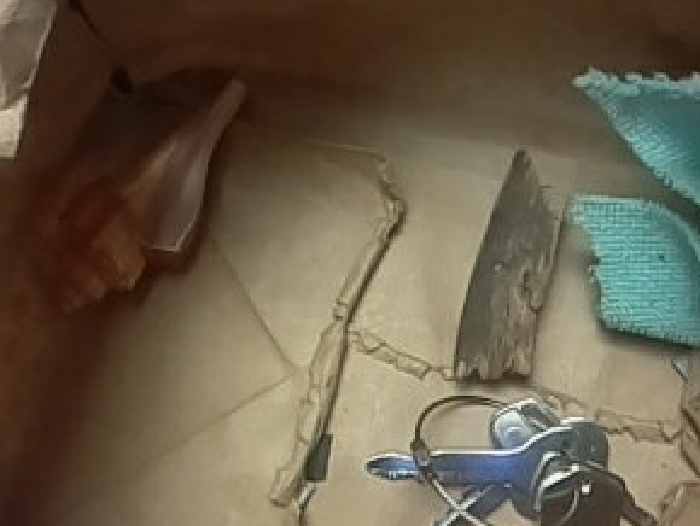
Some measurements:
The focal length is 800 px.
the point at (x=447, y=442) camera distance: 23.0 cm
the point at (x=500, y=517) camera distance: 22.1 cm
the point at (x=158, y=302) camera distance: 25.0 cm
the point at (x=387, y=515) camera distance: 22.5 cm
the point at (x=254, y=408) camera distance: 23.6 cm
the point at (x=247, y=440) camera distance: 23.3 cm
